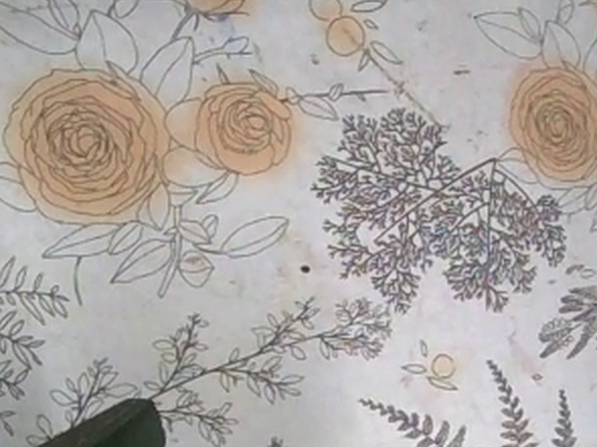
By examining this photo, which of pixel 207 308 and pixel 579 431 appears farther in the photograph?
pixel 579 431

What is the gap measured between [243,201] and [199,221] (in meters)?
0.014

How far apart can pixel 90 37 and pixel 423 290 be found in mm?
114

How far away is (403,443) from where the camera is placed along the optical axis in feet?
0.815

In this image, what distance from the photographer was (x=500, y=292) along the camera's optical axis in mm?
265

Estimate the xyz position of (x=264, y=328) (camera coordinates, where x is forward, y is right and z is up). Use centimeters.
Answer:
(24.1, -0.9, -2.9)

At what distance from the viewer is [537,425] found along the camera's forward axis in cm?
26.3

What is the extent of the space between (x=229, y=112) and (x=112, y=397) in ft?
0.271

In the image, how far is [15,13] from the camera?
235 millimetres

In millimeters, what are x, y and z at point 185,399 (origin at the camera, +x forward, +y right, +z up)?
(232, -29, -47)

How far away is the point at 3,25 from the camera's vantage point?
234 millimetres

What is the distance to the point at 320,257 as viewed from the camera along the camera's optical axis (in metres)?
0.249

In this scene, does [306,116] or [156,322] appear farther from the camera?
[306,116]

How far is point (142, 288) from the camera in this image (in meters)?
0.234

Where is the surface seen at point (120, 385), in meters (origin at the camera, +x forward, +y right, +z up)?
(0.228, -0.045, -0.042)

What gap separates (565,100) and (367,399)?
12.0 centimetres

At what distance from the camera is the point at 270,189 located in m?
0.248

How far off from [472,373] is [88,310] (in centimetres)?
11.2

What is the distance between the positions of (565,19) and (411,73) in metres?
0.063

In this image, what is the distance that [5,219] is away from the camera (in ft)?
0.743
